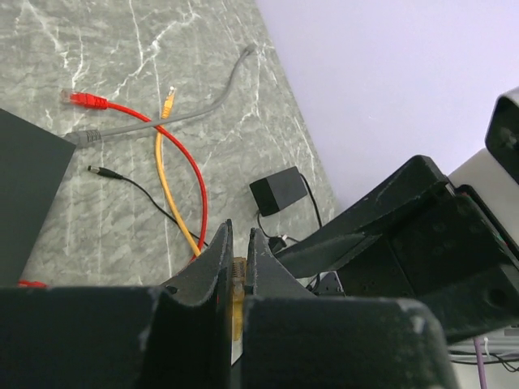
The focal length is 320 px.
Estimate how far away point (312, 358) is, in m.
0.029
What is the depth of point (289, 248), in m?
0.180
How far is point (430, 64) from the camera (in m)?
0.596
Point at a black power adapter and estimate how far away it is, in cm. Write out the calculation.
Position in the image: (276, 194)
Edges: (273, 174), (286, 208)
Apparent span = √((286 - 273)² + (208 - 174)²) = 36 px
Actual span ≈ 5.7 cm
Depth = focal length × actual span / apparent span = 320 × 5.7 / 36 = 50.7 cm
